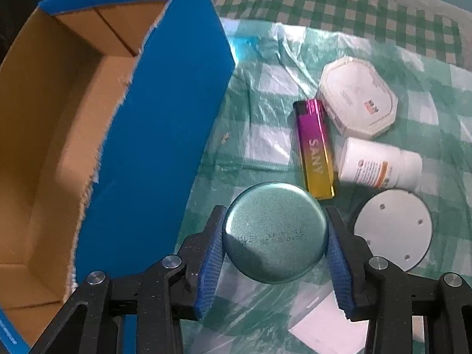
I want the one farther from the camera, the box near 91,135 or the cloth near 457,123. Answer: It would be the box.
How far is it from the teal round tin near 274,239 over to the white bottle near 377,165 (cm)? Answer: It comes to 10.0 centimeters.
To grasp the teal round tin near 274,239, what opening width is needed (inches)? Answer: Around 1.6 inches across.
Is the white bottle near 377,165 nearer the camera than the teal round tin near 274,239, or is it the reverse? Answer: The teal round tin.
